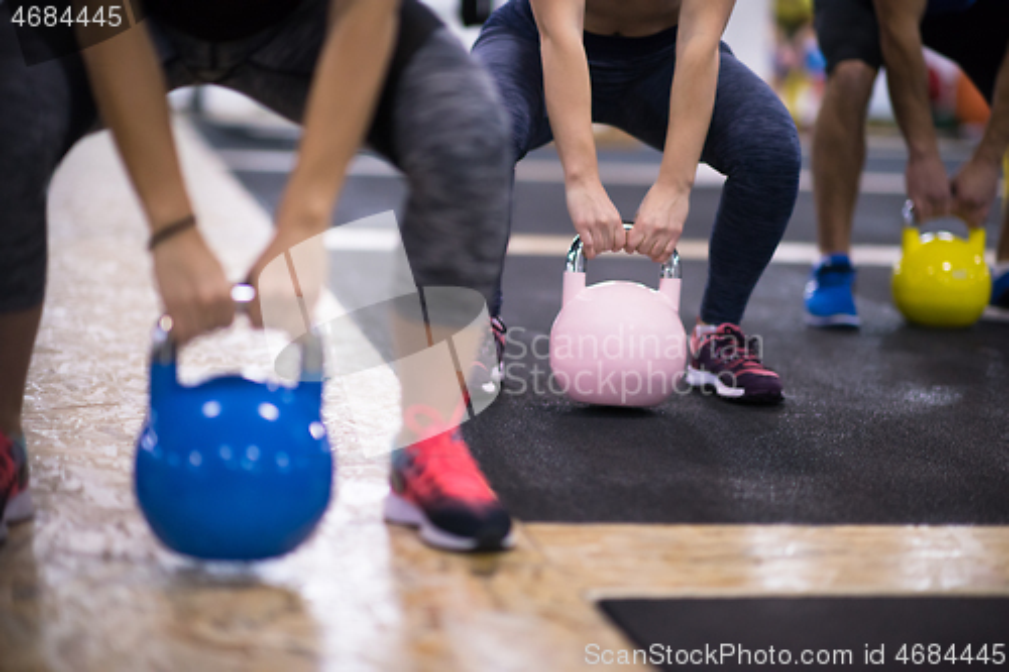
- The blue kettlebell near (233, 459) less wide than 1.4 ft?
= yes
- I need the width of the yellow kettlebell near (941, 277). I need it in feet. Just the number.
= 0.6
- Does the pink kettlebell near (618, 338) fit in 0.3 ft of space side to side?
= no
